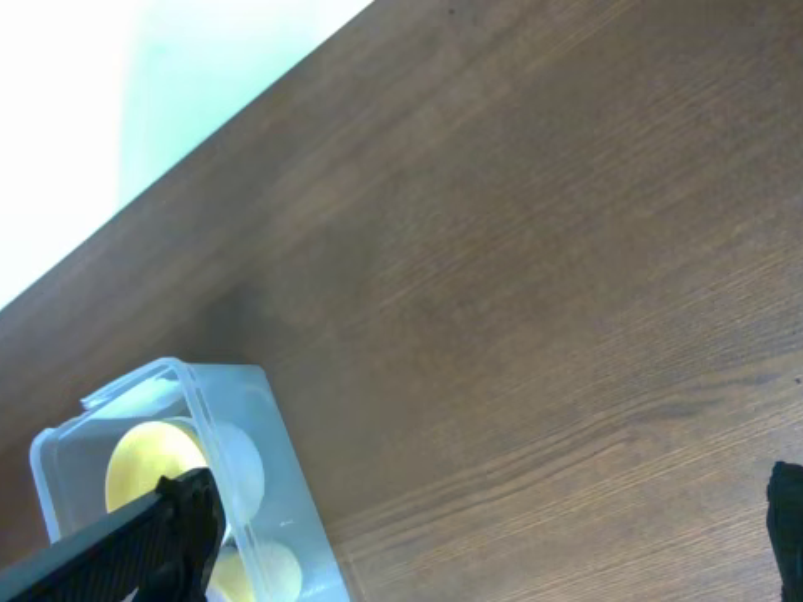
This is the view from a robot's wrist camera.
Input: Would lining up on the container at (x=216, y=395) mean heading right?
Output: no
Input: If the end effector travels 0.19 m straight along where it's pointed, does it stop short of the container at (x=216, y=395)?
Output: yes
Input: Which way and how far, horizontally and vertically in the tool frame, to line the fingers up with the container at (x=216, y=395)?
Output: left by 0.210 m, down by 0.174 m
